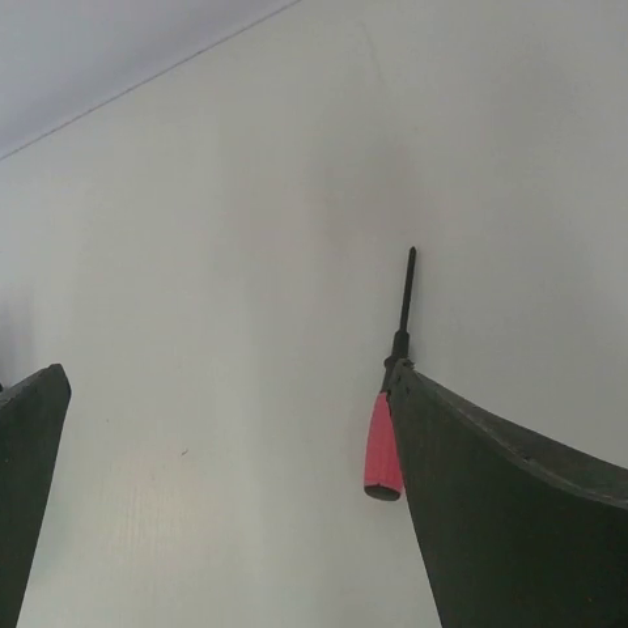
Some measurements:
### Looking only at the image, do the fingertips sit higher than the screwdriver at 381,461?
Yes.

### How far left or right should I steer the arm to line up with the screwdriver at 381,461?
0.075 m right or so.

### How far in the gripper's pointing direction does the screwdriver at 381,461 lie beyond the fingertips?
0.037 m ahead.

